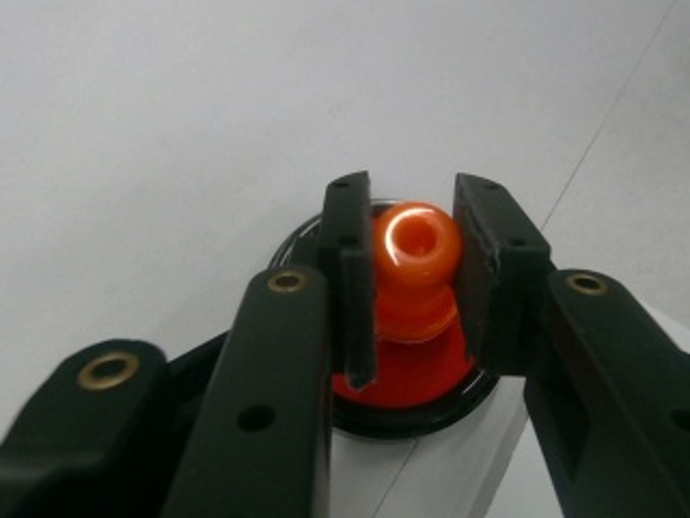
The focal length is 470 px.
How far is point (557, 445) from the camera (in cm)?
7.2
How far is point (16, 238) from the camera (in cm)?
13.8
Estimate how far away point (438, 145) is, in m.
0.171
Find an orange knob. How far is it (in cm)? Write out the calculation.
Location: (415, 232)
Edges: (417, 203), (417, 342)
Size in pixels = 342 - 203 = 139 px
Real size: about 3.3 cm
Distance = focal length * real size / size in pixels = 470 * 3.3 / 139 = 11.2 cm
